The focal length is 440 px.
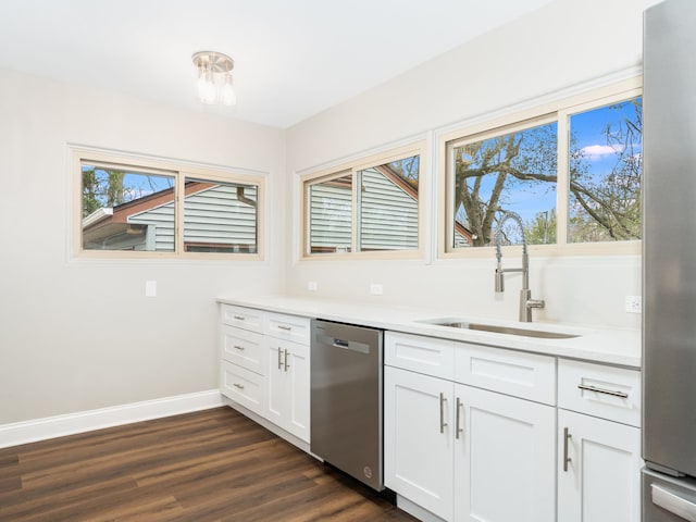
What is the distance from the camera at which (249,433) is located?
3.15 m

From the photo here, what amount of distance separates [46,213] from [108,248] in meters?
0.47

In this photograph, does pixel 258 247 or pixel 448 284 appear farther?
pixel 258 247

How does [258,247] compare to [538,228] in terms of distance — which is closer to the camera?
[538,228]

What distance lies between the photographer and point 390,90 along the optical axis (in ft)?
10.2

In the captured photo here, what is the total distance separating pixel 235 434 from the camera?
3121 millimetres

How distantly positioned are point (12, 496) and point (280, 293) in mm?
2384

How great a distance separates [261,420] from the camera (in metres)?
3.28

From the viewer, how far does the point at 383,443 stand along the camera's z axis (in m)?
2.13

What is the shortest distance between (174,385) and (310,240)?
1.67 metres

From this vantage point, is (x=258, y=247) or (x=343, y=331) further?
(x=258, y=247)

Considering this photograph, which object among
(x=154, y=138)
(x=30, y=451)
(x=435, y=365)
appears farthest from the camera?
(x=154, y=138)

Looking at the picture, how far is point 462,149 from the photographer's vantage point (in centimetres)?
274

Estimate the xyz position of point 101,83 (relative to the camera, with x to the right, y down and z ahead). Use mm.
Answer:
(-1775, -1282, 3193)

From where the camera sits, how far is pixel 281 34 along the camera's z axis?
2543 millimetres

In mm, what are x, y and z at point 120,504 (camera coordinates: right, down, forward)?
(-1126, 1201, 2189)

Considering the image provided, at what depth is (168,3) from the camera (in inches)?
88.5

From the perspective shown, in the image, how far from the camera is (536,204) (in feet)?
7.83

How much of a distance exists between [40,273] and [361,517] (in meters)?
2.63

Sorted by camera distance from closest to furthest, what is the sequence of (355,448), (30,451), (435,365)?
(435,365)
(355,448)
(30,451)

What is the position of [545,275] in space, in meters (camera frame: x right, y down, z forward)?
(0.98, 0.07, 2.20)

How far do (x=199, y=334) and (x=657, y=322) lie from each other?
3315 millimetres

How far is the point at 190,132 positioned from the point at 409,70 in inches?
74.5
